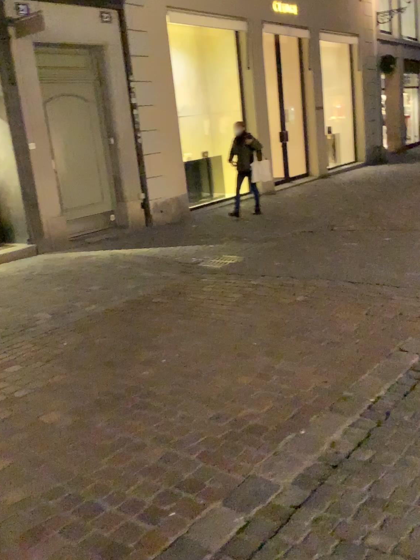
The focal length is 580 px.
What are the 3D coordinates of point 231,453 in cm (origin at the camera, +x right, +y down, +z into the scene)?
(9, 75, 256)

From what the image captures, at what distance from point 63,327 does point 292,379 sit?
206 centimetres

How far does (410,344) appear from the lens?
3.60 metres

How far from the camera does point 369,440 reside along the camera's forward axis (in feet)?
8.44

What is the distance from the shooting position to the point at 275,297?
15.3 ft

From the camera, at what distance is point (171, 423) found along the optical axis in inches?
112

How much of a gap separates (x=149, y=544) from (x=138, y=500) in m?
0.25

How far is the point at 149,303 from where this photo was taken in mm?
4963

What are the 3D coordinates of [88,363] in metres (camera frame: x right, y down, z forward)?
(-0.78, 0.53, 3.74)

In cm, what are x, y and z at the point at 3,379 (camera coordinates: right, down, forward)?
(-128, 62, 362)

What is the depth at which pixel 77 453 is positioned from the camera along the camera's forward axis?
2660 millimetres

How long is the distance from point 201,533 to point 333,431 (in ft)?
2.80

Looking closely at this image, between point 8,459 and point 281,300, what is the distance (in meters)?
2.51

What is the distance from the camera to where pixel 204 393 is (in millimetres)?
3154

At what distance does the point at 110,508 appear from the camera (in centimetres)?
225

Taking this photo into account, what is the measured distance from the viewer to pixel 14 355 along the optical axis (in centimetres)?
403
